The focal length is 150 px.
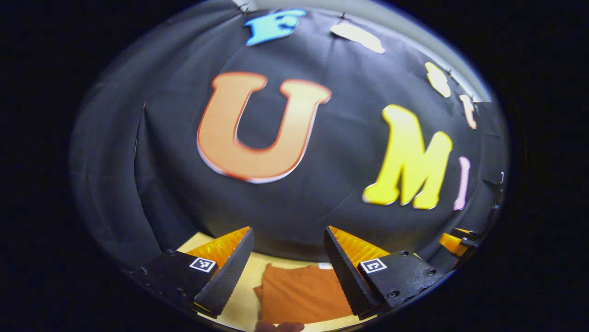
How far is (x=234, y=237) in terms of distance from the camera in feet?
0.330

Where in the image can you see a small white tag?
(325, 266)

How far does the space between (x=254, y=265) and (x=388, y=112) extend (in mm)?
661

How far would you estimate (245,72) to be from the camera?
1.050 ft

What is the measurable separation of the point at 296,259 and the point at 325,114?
1.595ft

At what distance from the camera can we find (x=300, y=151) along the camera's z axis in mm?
327

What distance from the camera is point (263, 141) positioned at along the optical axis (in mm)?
324

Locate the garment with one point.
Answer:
(301,295)

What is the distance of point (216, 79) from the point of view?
31.0 centimetres

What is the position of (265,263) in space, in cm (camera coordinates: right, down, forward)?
(-9.4, 35.1, 37.8)

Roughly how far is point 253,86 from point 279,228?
418 millimetres

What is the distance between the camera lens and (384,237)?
346 millimetres

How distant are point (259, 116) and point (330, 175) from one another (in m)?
0.230

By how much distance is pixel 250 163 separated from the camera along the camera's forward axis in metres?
0.319

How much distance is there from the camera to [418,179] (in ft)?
1.089

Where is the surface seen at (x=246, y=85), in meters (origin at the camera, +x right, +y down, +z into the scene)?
(-0.126, -0.248, 0.321)
